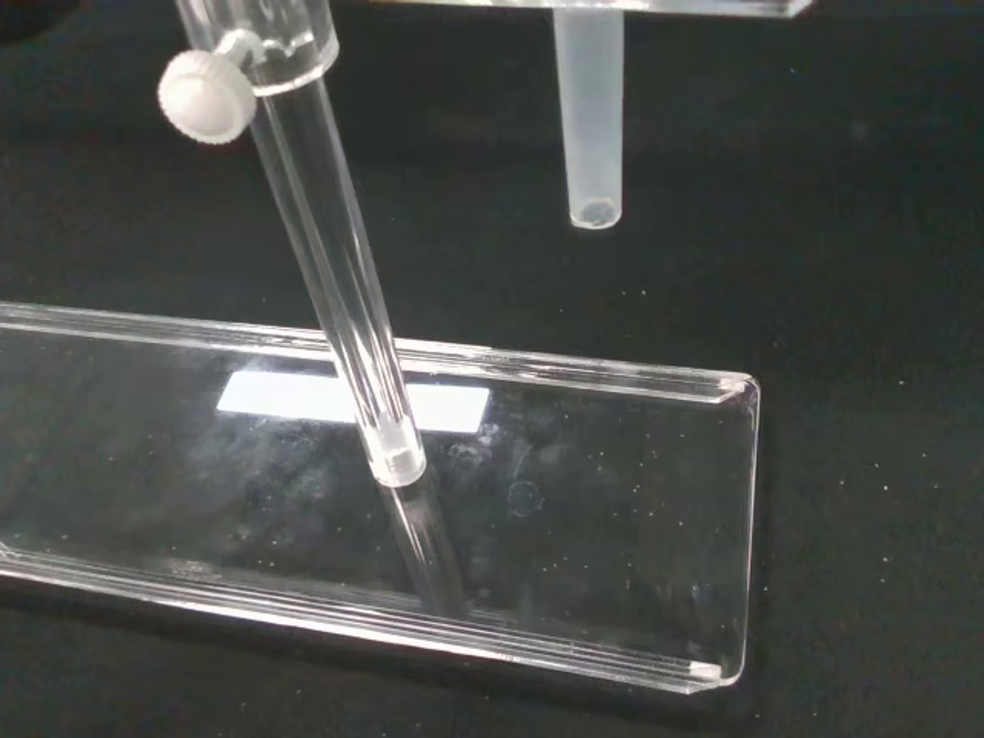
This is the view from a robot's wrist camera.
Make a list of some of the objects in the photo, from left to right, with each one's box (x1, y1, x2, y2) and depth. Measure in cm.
- clear plastic tray: [0, 303, 760, 693]; 26.0 cm
- translucent plastic test tube: [177, 0, 426, 487]; 14.7 cm
- translucent plastic test tube: [554, 9, 624, 229]; 14.6 cm

